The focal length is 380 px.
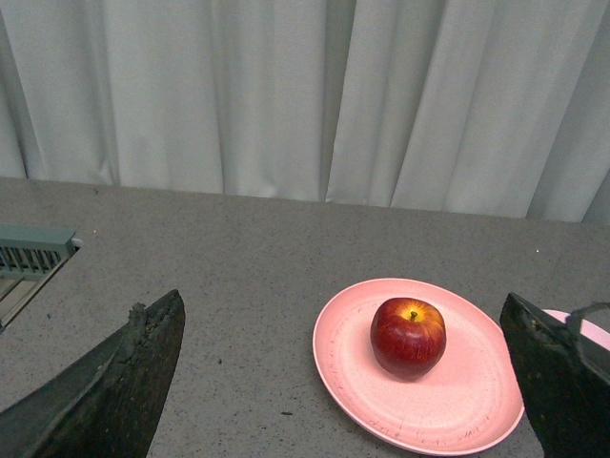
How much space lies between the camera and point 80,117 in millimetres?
705

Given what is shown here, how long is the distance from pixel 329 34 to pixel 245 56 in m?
0.140

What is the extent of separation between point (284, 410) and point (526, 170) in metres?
0.616

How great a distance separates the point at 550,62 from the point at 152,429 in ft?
2.413

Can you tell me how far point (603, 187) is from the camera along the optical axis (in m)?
0.734

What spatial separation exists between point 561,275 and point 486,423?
0.347m

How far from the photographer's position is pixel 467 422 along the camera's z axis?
0.372m

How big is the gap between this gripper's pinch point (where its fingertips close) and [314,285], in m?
0.443

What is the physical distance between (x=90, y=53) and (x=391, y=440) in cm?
73.7

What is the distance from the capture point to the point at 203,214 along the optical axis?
27.23 inches

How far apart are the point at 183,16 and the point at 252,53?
0.118m

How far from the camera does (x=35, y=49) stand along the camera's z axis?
628mm

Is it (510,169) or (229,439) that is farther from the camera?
(510,169)

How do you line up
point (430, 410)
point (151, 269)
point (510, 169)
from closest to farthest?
point (430, 410) → point (151, 269) → point (510, 169)

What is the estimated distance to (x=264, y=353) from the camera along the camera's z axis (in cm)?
43.5

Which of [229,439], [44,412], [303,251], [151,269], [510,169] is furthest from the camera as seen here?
[510,169]

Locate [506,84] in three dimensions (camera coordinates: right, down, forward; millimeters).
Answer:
(331, -246, 618)

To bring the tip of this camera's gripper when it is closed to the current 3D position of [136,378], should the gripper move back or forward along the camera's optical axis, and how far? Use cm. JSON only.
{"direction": "back", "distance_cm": 2.6}

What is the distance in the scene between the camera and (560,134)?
0.680 meters

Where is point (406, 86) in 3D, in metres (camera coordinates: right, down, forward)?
(0.171, -0.248, 0.635)

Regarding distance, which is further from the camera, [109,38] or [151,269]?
[109,38]

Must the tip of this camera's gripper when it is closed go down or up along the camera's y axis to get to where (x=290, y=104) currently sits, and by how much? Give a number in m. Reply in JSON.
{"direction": "up", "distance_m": 0.243}

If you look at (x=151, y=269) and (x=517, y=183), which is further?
(x=517, y=183)

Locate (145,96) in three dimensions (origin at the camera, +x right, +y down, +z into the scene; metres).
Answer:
(-0.280, -0.242, 0.665)

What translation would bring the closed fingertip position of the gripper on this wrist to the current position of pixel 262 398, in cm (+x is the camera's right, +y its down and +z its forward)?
(-5.3, 14.9, 28.6)

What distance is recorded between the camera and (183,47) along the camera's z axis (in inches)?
24.26

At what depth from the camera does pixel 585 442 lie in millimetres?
73
